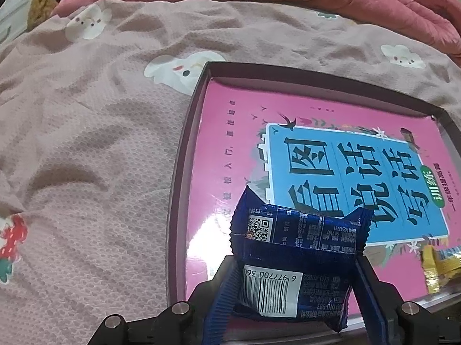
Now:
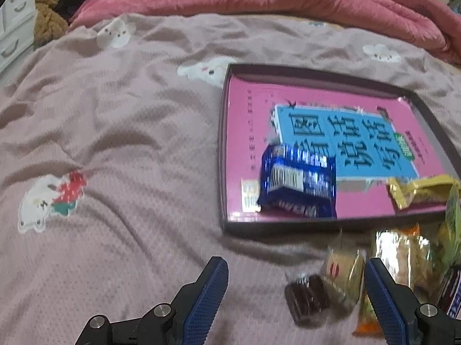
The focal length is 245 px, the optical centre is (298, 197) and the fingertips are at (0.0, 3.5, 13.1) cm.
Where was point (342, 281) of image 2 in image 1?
out of view
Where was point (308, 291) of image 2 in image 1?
out of view
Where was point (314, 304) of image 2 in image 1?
out of view
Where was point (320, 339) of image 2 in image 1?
out of view
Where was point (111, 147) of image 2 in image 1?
[51, 185]
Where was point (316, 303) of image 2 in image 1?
out of view
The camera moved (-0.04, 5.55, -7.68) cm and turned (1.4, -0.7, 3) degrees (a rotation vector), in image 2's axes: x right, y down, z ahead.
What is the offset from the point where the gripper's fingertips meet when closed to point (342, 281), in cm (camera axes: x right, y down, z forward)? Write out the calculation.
In image 1: out of view, so can't triangulate
Depth ≈ 16.0 cm
Right of the camera ≈ 3.1 cm
Down from the camera ≈ 5.8 cm
From the fingertips = (right, down, depth) − fingertips = (3.1, 5.8, 16.0) − (0.0, 3.5, 13.1) = (3.1, 2.3, 2.9) cm
Would the fingertips close on that exact spot? no
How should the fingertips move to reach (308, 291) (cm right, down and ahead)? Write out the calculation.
In image 1: out of view, so can't triangulate
Depth ≈ 16.1 cm
Right of the camera ≈ 0.7 cm
Down from the camera ≈ 6.5 cm
From the fingertips = (right, down, depth) − fingertips = (0.7, 6.5, 16.1) − (0.0, 3.5, 13.1) = (0.7, 3.0, 3.0) cm
Would the fingertips close on that exact spot? no
